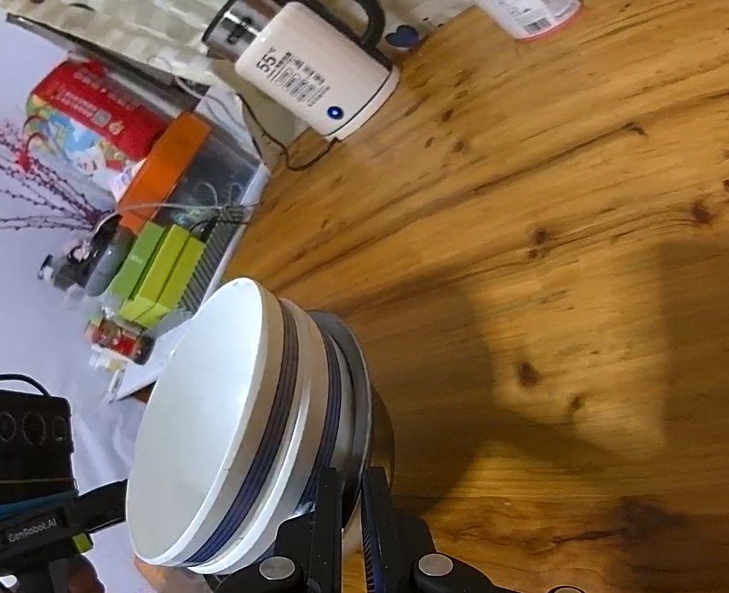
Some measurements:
Q1. How far is the point at (10, 237) from where the picture was taken? I need it in m.
A1. It's roughly 1.002 metres from the lens.

Q2. Distance of the point at (405, 419) relative to the point at (198, 191)? I need it in m.
A2. Roughly 0.747 metres.

Q3. At what distance from the camera does the point at (71, 123) appear? I need it in m.
A3. I'd estimate 0.680 metres.

Q4. How far away from the viewer does the point at (405, 419) sit? I need it in m.
A4. 0.227 metres or so.

Q5. distance from camera to the point at (512, 53)? I need it in m.
A5. 0.349 metres or so.

Q6. How far apart are the point at (10, 237) and the point at (655, 498) in real space, point to point? I need it in m.
A6. Estimated: 1.504 metres.

Q7. Distance of the point at (512, 53) relative to the point at (71, 123)? I need it in m.
A7. Approximately 0.798 metres.

